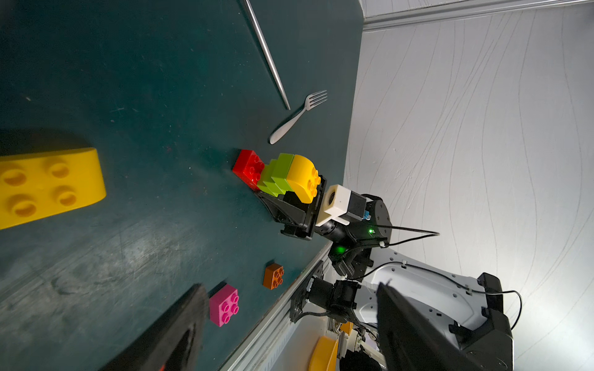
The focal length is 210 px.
Query: For the next grasp on the fork handle at x=283, y=129, shift left or shift right? Format: JSON
Result: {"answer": "left"}
Query: Estimate the left/right move needed to align the gripper with the lime green brick at x=285, y=159. (Unit: millimeters) A rough figure will do. Format: JSON Positive means right.
Result: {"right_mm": -9}
Query: How far does the lime green brick at x=285, y=159 lie from the point of view of this shot? (Unit: millimeters) A rough figure will do. Format: JSON
Result: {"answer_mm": 242}
Query: find the forward offset of the fork handle at x=283, y=129 from the fingertips along the gripper's axis
(Unit: millimeters) A rough figure will do. Format: JSON
Result: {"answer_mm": 286}
